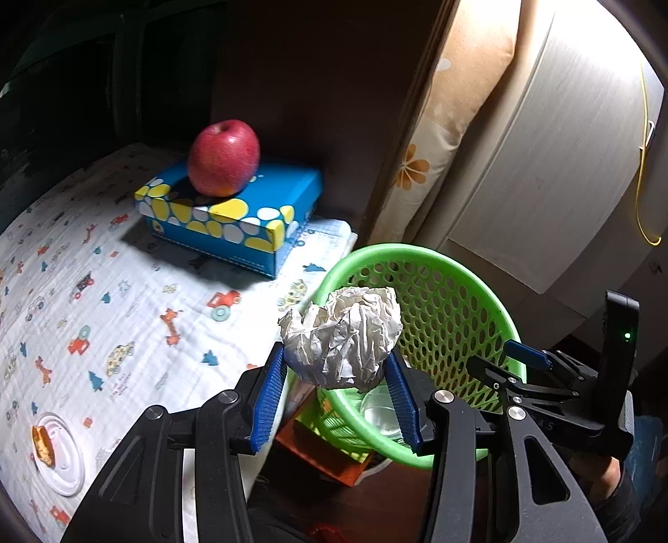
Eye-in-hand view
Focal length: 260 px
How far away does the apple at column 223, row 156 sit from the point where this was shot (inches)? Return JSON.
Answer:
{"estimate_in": 8.6}
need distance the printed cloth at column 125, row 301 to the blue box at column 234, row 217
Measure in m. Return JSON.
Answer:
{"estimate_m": 0.185}
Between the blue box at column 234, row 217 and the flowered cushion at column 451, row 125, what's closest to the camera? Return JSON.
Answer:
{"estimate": "blue box"}
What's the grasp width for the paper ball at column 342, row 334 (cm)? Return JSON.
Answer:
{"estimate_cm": 5.1}
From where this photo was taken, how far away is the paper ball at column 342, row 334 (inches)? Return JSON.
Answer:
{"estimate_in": 4.0}
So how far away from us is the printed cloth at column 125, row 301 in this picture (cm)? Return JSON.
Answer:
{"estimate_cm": 24.6}
